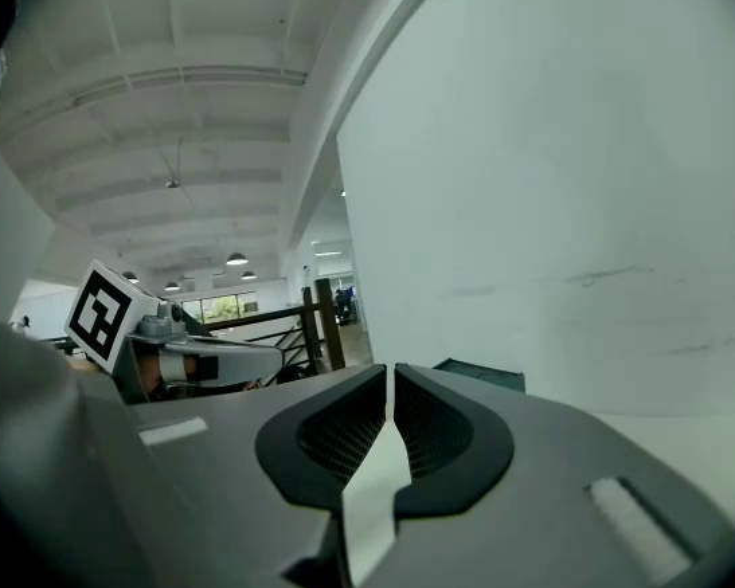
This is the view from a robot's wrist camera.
[request] Depth to the point at (484, 348), please. Tell me briefly.
[reply] The depth is 484 mm.
[request] distance the point at (328, 106) and the point at (548, 326)
Tell me briefly.
[reply] Estimated: 1617 mm.
[request] At what distance from the camera does the point at (548, 287) appear? Tell me briefly.
[reply] 312 mm from the camera.
[request] Is the point at (548, 326) in excess of 200 mm from the lens?
[reply] yep
[request] What is the distance between the camera and the point at (556, 211)? Tell me briefly.
[reply] Roughly 263 mm.
